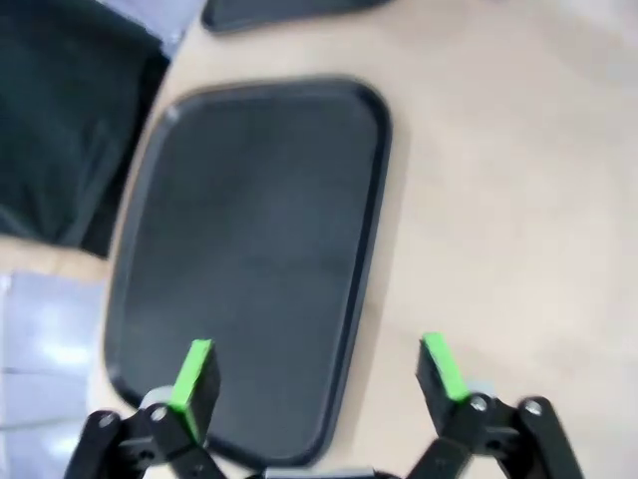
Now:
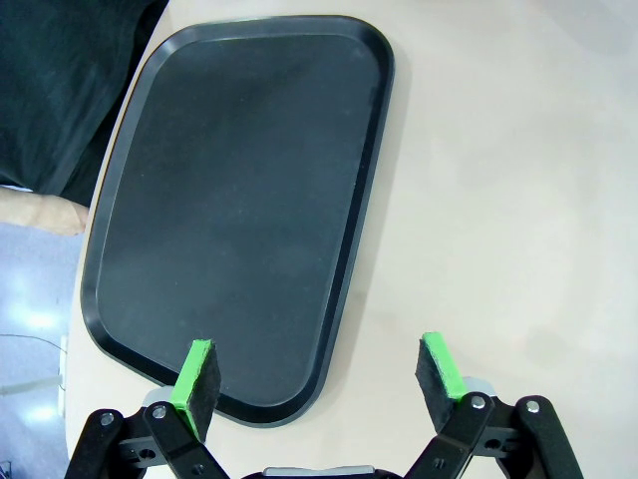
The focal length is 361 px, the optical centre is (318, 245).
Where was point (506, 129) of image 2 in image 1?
[510, 179]
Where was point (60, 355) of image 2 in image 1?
[86, 391]
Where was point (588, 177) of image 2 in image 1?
[597, 222]
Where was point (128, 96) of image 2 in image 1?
[139, 157]
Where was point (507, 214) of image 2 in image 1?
[513, 269]
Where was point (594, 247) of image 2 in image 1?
[604, 296]
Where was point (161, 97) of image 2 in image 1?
[170, 159]
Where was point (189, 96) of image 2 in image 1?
[196, 159]
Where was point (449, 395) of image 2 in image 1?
on the gripper
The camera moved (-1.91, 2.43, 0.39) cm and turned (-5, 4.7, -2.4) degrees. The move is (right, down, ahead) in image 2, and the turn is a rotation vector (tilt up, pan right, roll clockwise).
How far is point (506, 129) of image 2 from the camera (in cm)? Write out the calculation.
Match in image 1: (510, 179)
Lens distortion: too large to triangulate
Depth ~ 23.7 cm
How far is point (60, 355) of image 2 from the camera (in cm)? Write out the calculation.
Match in image 1: (86, 391)
Lens distortion: too large to triangulate
Depth ~ 146.9 cm
